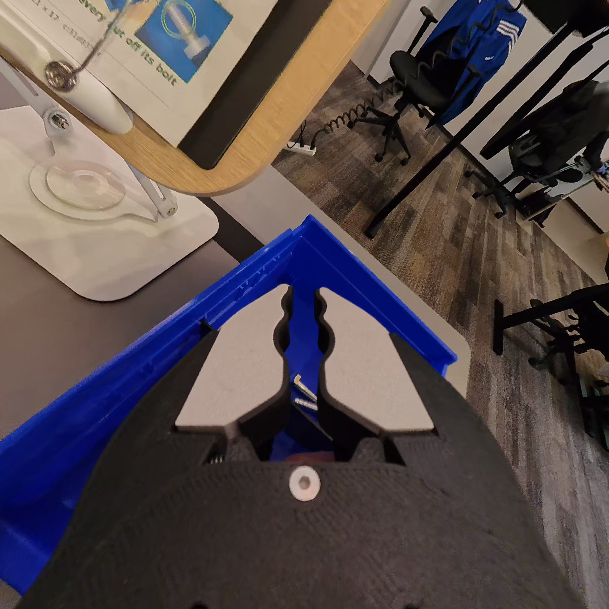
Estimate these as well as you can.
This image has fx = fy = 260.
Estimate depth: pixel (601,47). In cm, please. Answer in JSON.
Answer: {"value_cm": 243}
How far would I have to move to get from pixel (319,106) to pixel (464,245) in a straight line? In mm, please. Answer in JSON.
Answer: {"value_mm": 1796}
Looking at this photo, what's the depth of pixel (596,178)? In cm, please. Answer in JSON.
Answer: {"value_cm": 270}
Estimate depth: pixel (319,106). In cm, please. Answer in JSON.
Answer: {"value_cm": 222}
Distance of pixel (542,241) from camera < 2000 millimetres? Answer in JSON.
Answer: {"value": false}
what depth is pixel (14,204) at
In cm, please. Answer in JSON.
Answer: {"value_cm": 23}
